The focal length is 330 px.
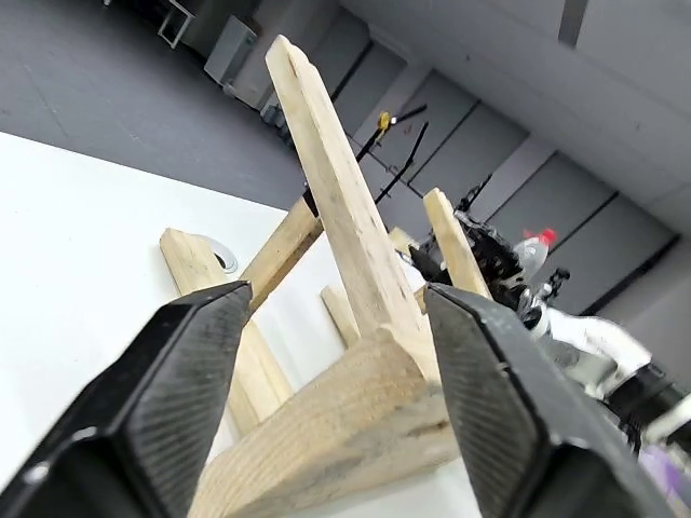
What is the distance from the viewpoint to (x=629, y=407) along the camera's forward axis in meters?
0.339

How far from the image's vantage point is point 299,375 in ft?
0.972

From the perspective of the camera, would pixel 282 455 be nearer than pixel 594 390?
Yes

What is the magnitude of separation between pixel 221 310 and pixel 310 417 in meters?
0.073

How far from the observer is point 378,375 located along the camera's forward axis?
119 millimetres

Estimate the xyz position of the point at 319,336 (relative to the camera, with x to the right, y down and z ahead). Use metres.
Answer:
(-0.030, 0.069, 0.373)

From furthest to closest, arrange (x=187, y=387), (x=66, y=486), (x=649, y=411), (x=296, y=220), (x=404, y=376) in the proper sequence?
1. (x=649, y=411)
2. (x=296, y=220)
3. (x=404, y=376)
4. (x=187, y=387)
5. (x=66, y=486)

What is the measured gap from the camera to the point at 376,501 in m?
0.245

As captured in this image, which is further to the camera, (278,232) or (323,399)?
(278,232)

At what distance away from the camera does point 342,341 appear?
399 mm

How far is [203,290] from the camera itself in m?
0.087

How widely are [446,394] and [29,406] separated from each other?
18.4cm

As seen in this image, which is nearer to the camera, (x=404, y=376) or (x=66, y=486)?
(x=66, y=486)

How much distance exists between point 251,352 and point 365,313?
0.153 meters

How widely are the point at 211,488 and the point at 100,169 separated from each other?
0.328 m

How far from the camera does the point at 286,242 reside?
0.222 metres

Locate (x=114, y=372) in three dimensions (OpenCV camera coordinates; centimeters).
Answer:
(-3.9, 1.7, 5.6)

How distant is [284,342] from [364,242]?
7.76 inches

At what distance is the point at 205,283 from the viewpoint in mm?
282

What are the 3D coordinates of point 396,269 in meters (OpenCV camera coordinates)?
(0.025, -0.003, 0.158)

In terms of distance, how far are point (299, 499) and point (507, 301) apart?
0.844 feet

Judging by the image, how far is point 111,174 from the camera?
1.111ft

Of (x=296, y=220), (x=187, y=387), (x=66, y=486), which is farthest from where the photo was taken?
(x=296, y=220)
